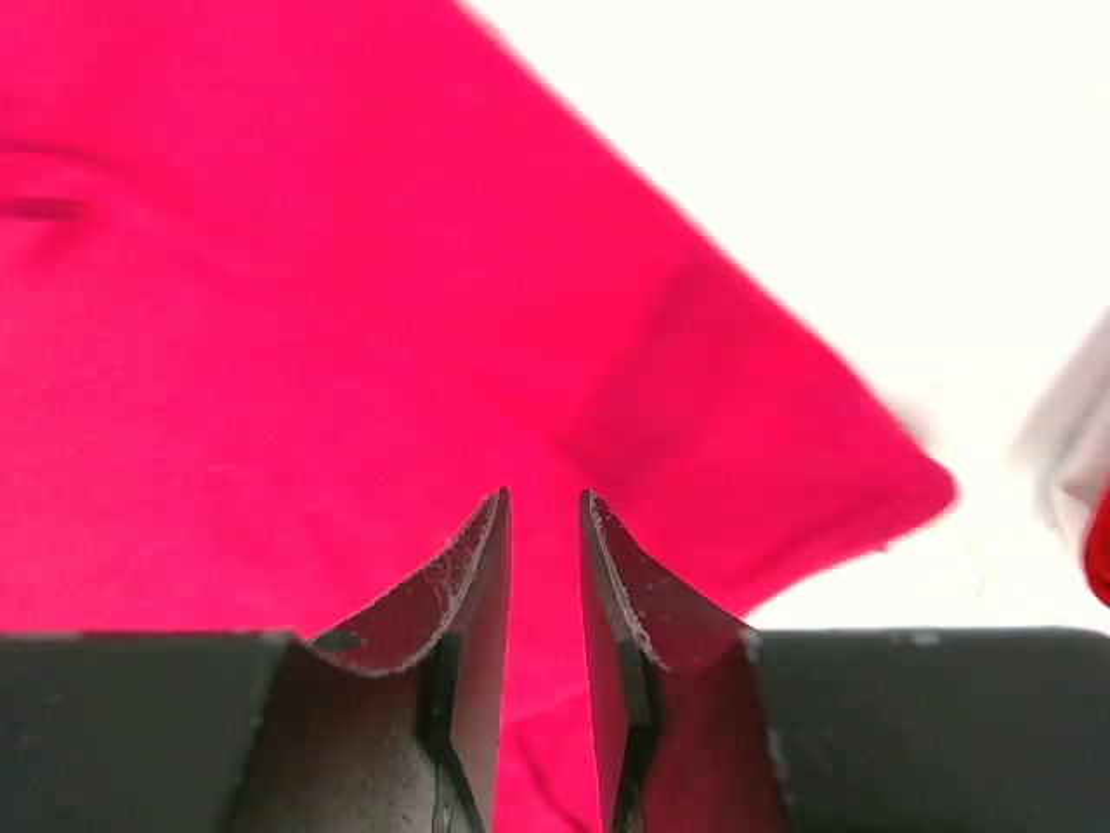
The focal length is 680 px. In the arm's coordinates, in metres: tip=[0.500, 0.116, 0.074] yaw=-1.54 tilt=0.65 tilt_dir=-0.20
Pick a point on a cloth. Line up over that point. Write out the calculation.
Cloth: at (262, 347)
Where the gripper would land: (513, 446)
Offset right in the image ≈ -0.067 m
Offset up in the image ≈ 0.031 m
Image right, in the arm's axes = (cos(yaw), sin(yaw)) = (cos(-1.54), sin(-1.54)) = (0.031, -1.000)
Image up, in the arm's axes = (-sin(yaw), cos(yaw)) = (1.000, 0.031)
Move = offset right * image right + offset up * image up = -0.067 * (0.031, -1.000) + 0.031 * (1.000, 0.031) = (0.029, 0.068) m
Target = tip + move = (0.500, 0.116) + (0.029, 0.068) = (0.529, 0.184) m
Length of the move = sqrt(0.029^2 + 0.068^2) = 0.074 m
Already lined up (within 0.02 m)? 0.074 >= 0.02, so no
